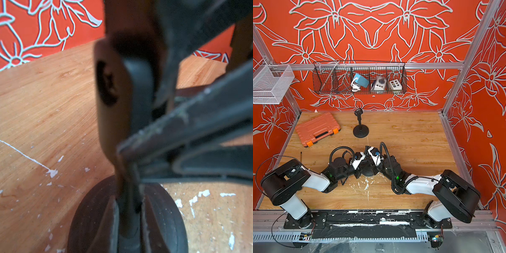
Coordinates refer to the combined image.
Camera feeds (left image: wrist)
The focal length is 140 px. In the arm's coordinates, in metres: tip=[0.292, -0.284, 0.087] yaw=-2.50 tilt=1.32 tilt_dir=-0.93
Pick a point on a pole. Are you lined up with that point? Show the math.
Pole: at (129, 218)
Spot straight below the gripper: (129, 234)
Error right in the picture ≈ 0.000 m
Error up in the picture ≈ -0.014 m (measured parallel to the ground, though from here the point appears above the landing spot)
Picture right, in the arm's axes = (cos(yaw), sin(yaw)) = (cos(-2.50), sin(-2.50)) = (-0.801, -0.598)
Picture up, in the arm's axes = (-sin(yaw), cos(yaw)) = (0.598, -0.801)
Move = error right · picture right + error up · picture up = 0.000 · (-0.801, -0.598) + (-0.014) · (0.598, -0.801) = (-0.008, 0.011) m
Goal = tip + move = (0.292, -0.284) + (-0.008, 0.011) = (0.284, -0.273) m
Distance to move = √((-0.008)² + 0.011²) = 0.014 m
Lined up (within 0.02 m)? 0.014 < 0.02, so yes
